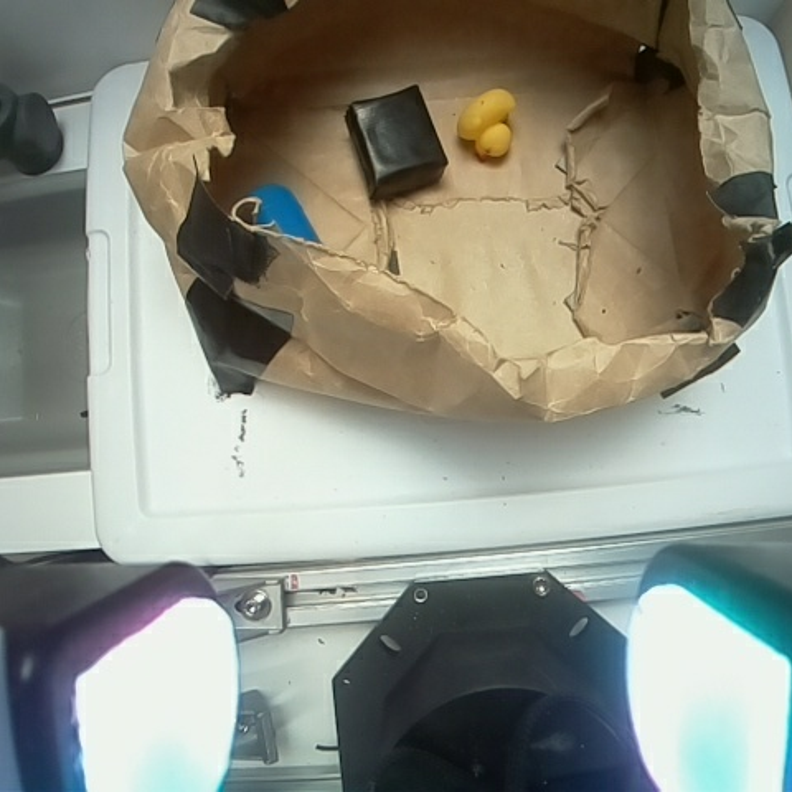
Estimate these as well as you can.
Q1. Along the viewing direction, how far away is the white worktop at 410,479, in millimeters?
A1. 283 millimeters

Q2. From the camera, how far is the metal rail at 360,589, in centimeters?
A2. 27.9 centimeters

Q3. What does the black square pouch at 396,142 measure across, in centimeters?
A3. 4.3 centimeters

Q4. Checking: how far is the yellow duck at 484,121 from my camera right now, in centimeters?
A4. 28.5 centimeters

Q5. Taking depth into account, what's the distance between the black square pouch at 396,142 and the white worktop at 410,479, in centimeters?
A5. 17.5 centimeters

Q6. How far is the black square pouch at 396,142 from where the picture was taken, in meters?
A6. 0.279 meters

